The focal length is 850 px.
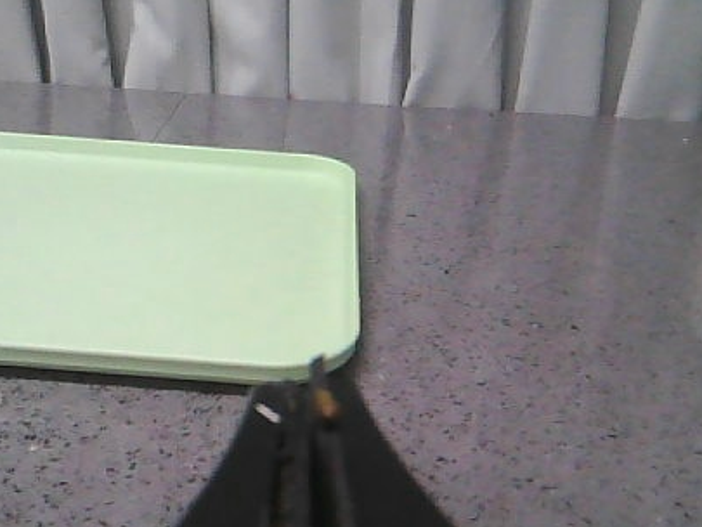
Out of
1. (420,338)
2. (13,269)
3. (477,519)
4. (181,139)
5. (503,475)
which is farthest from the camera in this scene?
(181,139)

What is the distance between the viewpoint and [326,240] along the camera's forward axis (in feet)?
1.454

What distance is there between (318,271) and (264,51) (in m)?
0.378

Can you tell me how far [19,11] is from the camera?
0.725 meters

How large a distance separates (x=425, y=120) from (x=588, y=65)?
15.2cm

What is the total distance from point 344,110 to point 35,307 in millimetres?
414

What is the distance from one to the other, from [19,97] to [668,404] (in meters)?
0.558

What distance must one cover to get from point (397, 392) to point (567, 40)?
0.496m

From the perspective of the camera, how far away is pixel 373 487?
0.086m

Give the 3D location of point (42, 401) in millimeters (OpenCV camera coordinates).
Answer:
(-108, 48, 296)

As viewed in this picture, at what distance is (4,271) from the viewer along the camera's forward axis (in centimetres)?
38.1

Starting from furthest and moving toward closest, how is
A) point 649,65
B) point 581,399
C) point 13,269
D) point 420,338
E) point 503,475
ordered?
point 649,65 → point 13,269 → point 420,338 → point 581,399 → point 503,475

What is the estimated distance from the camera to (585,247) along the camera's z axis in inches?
18.41

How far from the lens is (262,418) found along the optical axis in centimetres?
10.0

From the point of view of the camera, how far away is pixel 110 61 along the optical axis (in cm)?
75.4

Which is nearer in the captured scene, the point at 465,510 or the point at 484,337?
the point at 465,510

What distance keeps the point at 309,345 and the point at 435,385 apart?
0.052 metres

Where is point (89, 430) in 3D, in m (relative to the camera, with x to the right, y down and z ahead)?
(-0.087, 0.056, 0.283)

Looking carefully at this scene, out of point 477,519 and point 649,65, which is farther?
point 649,65

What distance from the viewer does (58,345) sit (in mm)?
325

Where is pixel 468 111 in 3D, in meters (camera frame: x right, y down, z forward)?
(0.101, -0.130, 0.736)

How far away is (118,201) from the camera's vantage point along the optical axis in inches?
18.57

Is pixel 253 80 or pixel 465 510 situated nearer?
pixel 465 510
